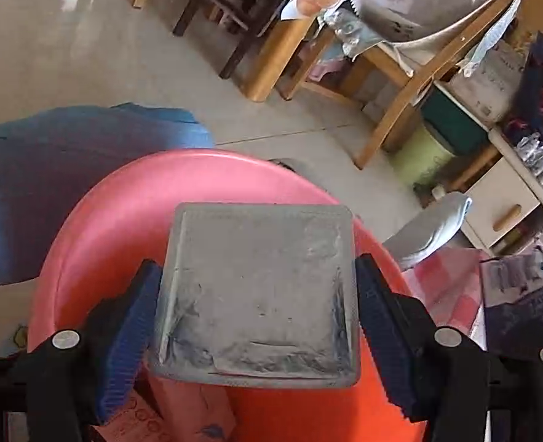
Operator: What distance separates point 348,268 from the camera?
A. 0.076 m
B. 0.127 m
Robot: B. 0.127 m
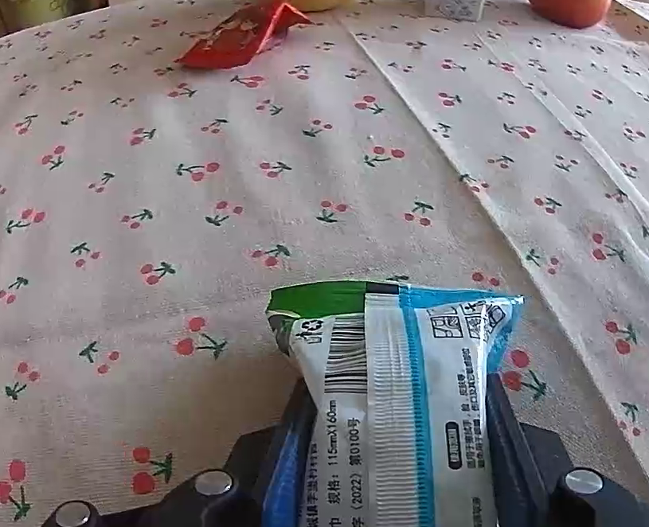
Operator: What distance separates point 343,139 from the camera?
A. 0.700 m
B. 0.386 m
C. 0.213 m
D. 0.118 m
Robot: C. 0.213 m
